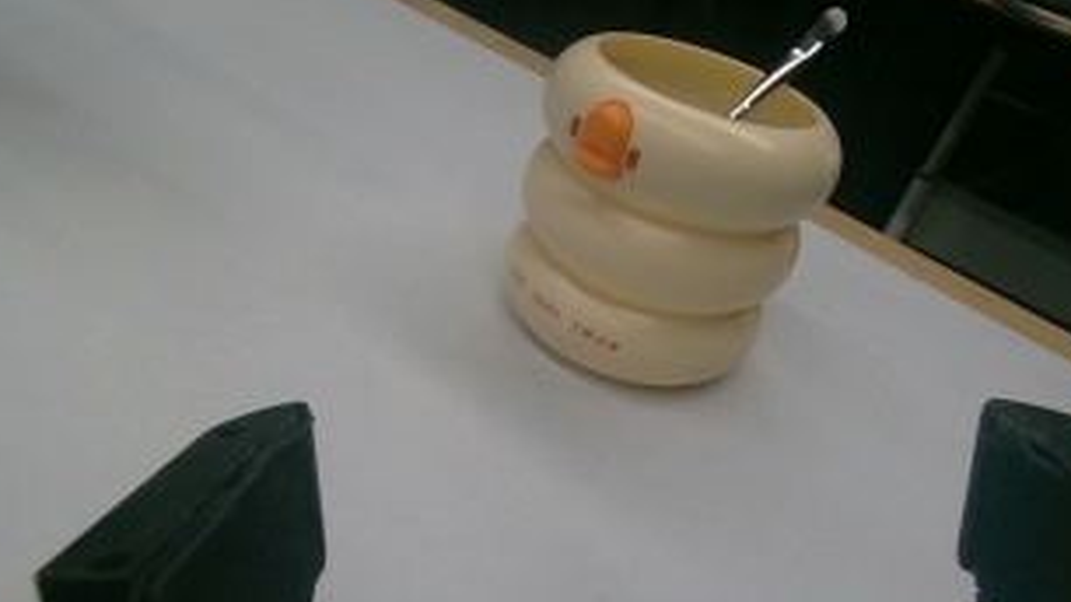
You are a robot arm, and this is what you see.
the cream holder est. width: 0.096m
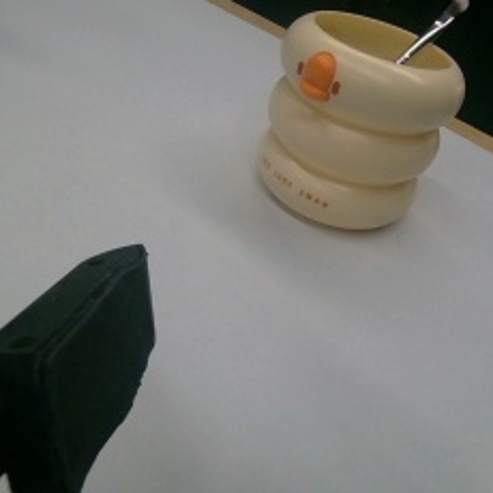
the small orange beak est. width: 0.017m
